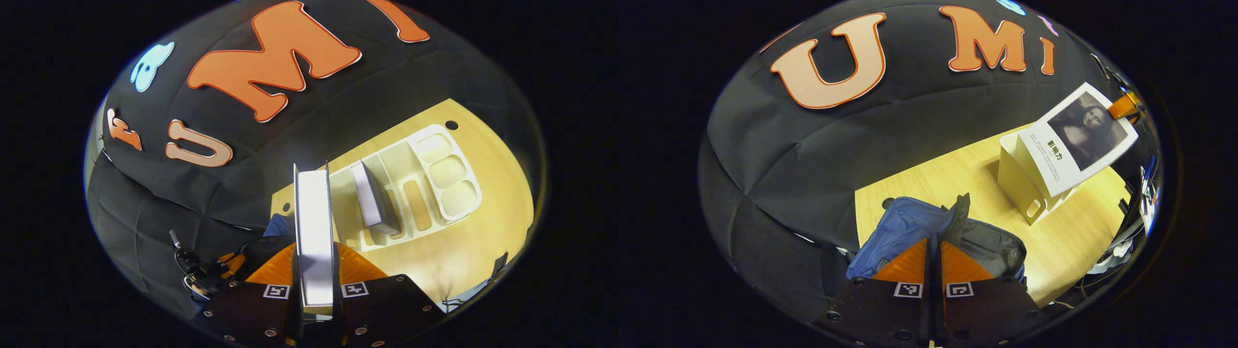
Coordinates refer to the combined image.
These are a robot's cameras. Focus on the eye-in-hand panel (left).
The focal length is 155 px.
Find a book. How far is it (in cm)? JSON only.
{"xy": [313, 232], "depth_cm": 13.5}
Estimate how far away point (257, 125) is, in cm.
44.2
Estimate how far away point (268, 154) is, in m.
0.592
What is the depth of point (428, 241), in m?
0.324
